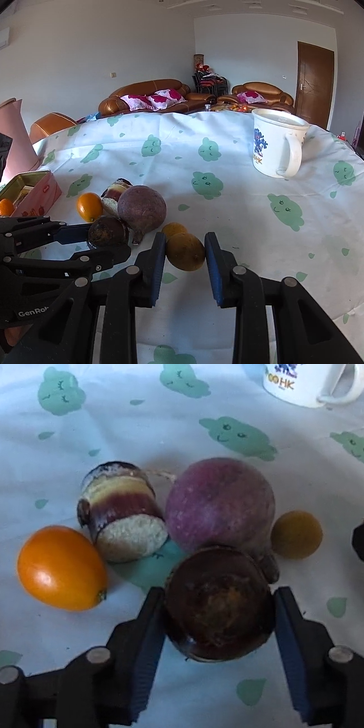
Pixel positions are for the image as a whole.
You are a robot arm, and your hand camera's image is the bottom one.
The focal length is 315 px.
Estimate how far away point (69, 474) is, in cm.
18.2
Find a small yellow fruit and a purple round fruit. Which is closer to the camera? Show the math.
Small yellow fruit: at (296, 533), depth: about 15.4 cm
Purple round fruit: at (219, 505), depth: about 12.3 cm
Compare the depths: 12.3 < 15.4
Closer: purple round fruit
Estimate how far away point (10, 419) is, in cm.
21.3
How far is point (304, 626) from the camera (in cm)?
9.2
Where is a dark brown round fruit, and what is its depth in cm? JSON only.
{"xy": [219, 617], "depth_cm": 10.1}
